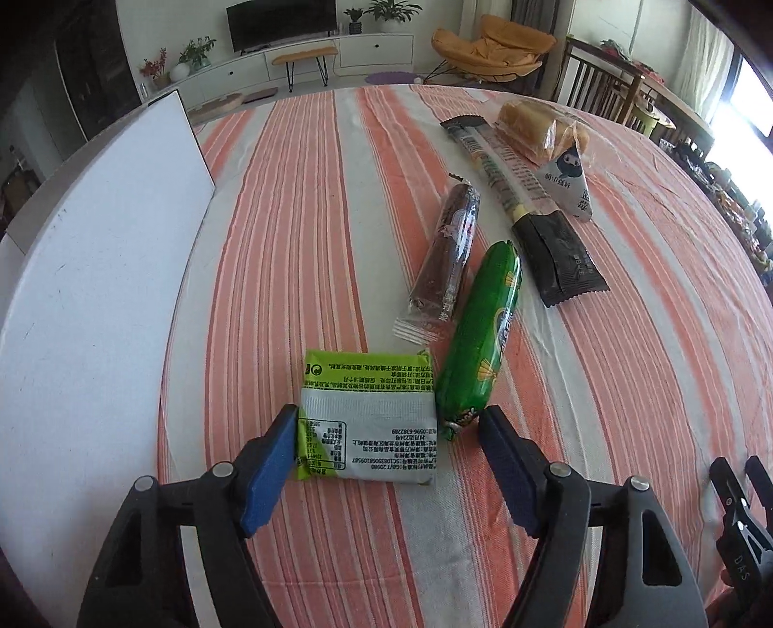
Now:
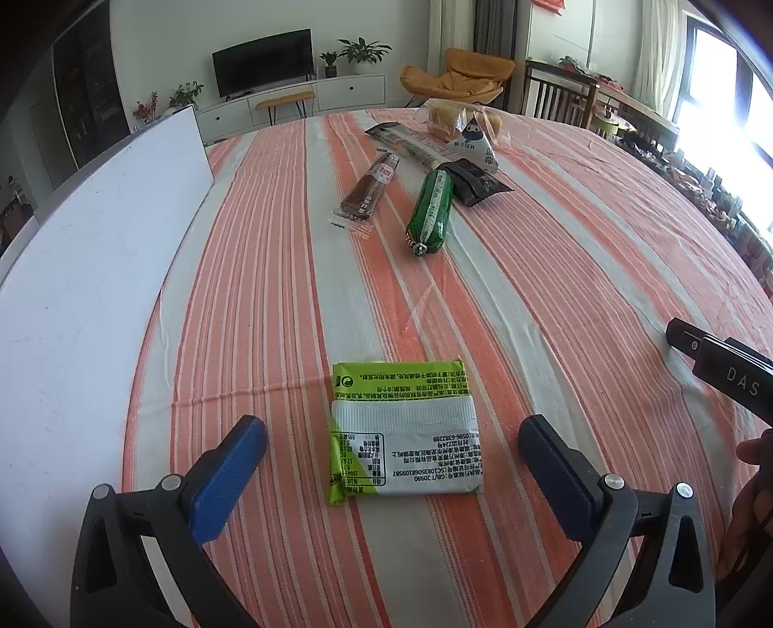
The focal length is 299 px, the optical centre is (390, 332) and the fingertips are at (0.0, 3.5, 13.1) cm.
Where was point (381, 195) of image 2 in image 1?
[468, 272]
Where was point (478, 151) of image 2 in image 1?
[573, 192]
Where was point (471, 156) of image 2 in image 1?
[564, 199]
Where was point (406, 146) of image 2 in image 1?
[486, 166]
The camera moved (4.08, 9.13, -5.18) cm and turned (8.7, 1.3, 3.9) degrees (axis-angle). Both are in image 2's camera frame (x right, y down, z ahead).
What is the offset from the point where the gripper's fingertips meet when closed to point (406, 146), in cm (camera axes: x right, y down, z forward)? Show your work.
Match in image 1: (486, 166)
Lens distortion: too large to triangulate
Depth by eye ≈ 26.0 cm
Right of the camera ≈ 1.6 cm
Down from the camera ≈ -18.9 cm
Offset = (right, down, depth) - fingertips = (1.6, -18.9, 26.0) - (0.0, 3.5, 13.1) = (1.6, -22.4, 12.9) cm
Between the fingers? no
